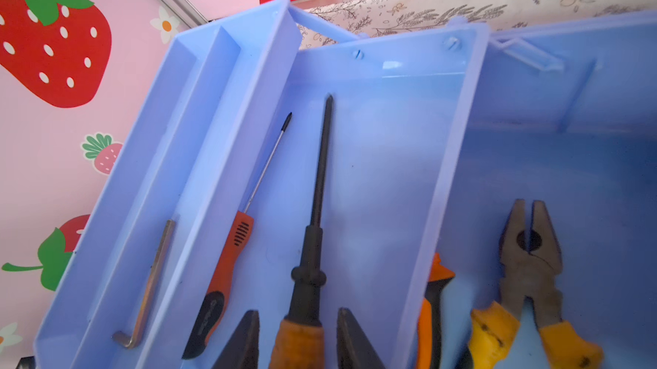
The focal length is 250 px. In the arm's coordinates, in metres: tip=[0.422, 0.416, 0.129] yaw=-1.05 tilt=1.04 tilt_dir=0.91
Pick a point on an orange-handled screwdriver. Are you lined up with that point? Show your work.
Orange-handled screwdriver: pixel (295, 362)
Going straight down, the gripper lands at: (312, 324)
Gap right in the picture ≈ -0.005 m
Gap up in the picture ≈ -0.012 m
Picture right, in the arm's axes = (cos(yaw), sin(yaw)) = (cos(-1.05), sin(-1.05)) = (0.498, -0.867)
Picture up, in the arm's axes = (-sin(yaw), cos(yaw)) = (0.867, 0.498)
Move = gap right * picture right + gap up * picture up = -0.005 * (0.498, -0.867) + (-0.012) * (0.867, 0.498) = (-0.013, -0.002) m
New position = tip + move = (0.422, 0.416) + (-0.013, -0.002) = (0.409, 0.414) m
Distance to move = sqrt((-0.013)^2 + (-0.002)^2) = 0.013 m
Lined up (within 0.02 m)? 0.013 < 0.02, so yes
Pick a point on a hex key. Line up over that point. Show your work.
Hex key: pixel (150, 286)
Going straight down, the gripper lands at: (312, 324)
Gap right in the picture ≈ -0.093 m
Gap up in the picture ≈ 0.018 m
Picture right, in the arm's axes = (cos(yaw), sin(yaw)) = (cos(-1.05), sin(-1.05)) = (0.498, -0.867)
Picture up, in the arm's axes = (-sin(yaw), cos(yaw)) = (0.867, 0.498)
Move = gap right * picture right + gap up * picture up = -0.093 * (0.498, -0.867) + 0.018 * (0.867, 0.498) = (-0.031, 0.090) m
New position = tip + move = (0.422, 0.416) + (-0.031, 0.090) = (0.391, 0.506) m
Distance to move = sqrt((-0.031)^2 + 0.090^2) = 0.095 m
Lined up already (within 0.02 m)? 0.095 >= 0.02, so no
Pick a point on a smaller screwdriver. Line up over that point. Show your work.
Smaller screwdriver: pixel (231, 259)
Going straight down, the gripper lands at: (312, 324)
Gap right in the picture ≈ -0.059 m
Gap up in the picture ≈ 0.033 m
Picture right, in the arm's axes = (cos(yaw), sin(yaw)) = (cos(-1.05), sin(-1.05)) = (0.498, -0.867)
Picture up, in the arm's axes = (-sin(yaw), cos(yaw)) = (0.867, 0.498)
Move = gap right * picture right + gap up * picture up = -0.059 * (0.498, -0.867) + 0.033 * (0.867, 0.498) = (-0.001, 0.068) m
New position = tip + move = (0.422, 0.416) + (-0.001, 0.068) = (0.421, 0.484) m
Distance to move = sqrt((-0.001)^2 + 0.068^2) = 0.068 m
Lined up already (within 0.02 m)? 0.068 >= 0.02, so no
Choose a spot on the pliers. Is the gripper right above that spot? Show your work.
Pliers: pixel (531, 259)
Going straight down, the gripper lands at: (312, 324)
Gap right in the picture ≈ 0.091 m
Gap up in the picture ≈ 0.028 m
Picture right, in the arm's axes = (cos(yaw), sin(yaw)) = (cos(-1.05), sin(-1.05)) = (0.498, -0.867)
Picture up, in the arm's axes = (-sin(yaw), cos(yaw)) = (0.867, 0.498)
Move = gap right * picture right + gap up * picture up = 0.091 * (0.498, -0.867) + 0.028 * (0.867, 0.498) = (0.070, -0.065) m
New position = tip + move = (0.422, 0.416) + (0.070, -0.065) = (0.492, 0.351) m
Distance to move = sqrt(0.070^2 + (-0.065)^2) = 0.096 m
Lined up (within 0.02 m)? 0.096 >= 0.02, so no
